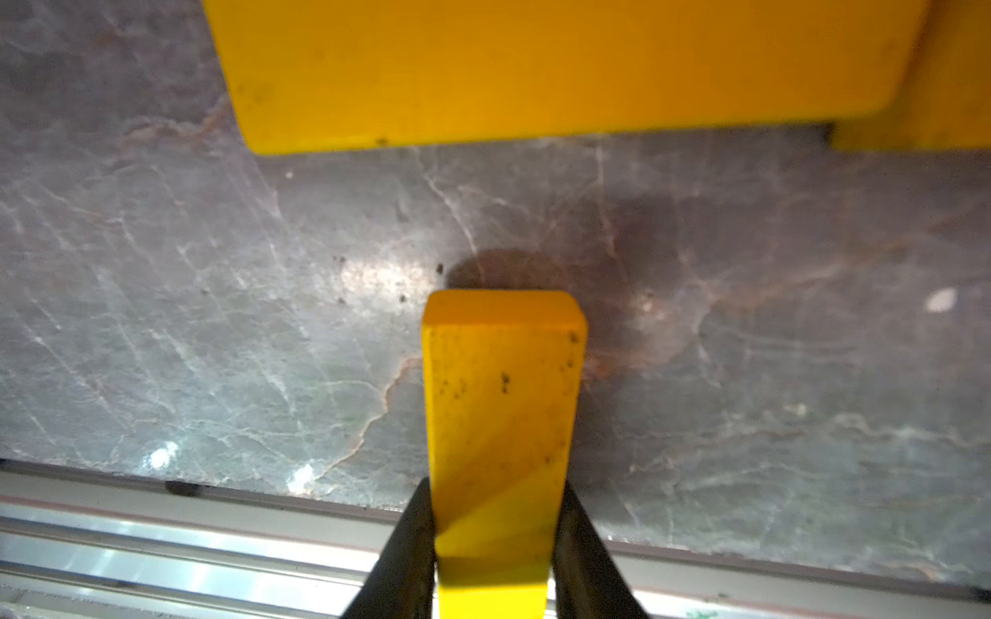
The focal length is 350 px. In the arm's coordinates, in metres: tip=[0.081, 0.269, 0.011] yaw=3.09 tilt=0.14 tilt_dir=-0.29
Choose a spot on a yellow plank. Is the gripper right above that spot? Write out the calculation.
Yellow plank: at (502, 419)
Going straight down, the gripper lands at: (492, 501)
Gap right in the picture: about 0.004 m
Gap up in the picture: about 0.035 m
Picture right, in the arm's axes = (cos(yaw), sin(yaw)) = (cos(3.09), sin(3.09)) = (-0.999, 0.052)
Picture up, in the arm's axes = (-sin(yaw), cos(yaw)) = (-0.052, -0.999)
Move = gap right * picture right + gap up * picture up = 0.004 * (-0.999, 0.052) + 0.035 * (-0.052, -0.999) = (-0.006, -0.035) m
Goal = tip + move = (0.081, 0.269) + (-0.006, -0.035) = (0.075, 0.234) m
Length of the move = sqrt((-0.006)^2 + (-0.035)^2) = 0.036 m
Lined up (within 0.02 m)? 0.036 >= 0.02, so no
